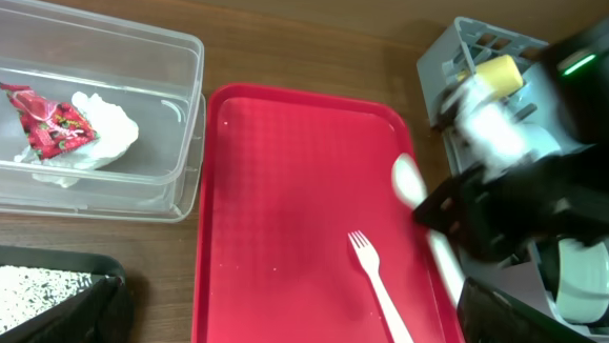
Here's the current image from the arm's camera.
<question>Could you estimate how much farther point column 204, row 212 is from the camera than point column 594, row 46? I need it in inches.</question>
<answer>8.2 inches</answer>
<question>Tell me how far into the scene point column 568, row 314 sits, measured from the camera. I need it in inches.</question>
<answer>13.5 inches</answer>
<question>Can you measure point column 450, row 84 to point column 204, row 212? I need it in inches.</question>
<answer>16.9 inches</answer>
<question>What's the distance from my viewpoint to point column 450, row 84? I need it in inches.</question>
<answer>21.7 inches</answer>
